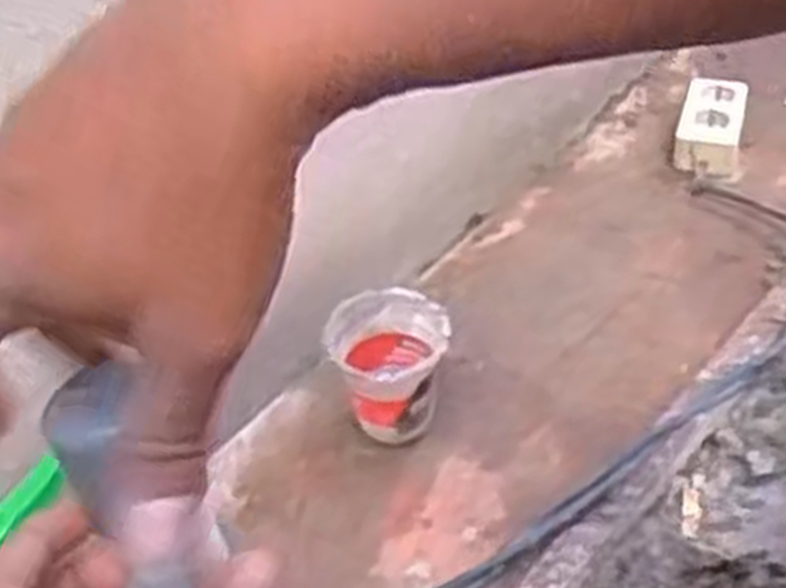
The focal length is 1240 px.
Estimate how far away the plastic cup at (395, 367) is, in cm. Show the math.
Endpoints: (392, 287), (392, 447)
Real size ≈ 12.3 cm
Size in pixels = 447 - 287 = 160 px
Depth = focal length · real size / size in pixels = 1240 · 12.3 / 160 = 95.3 cm
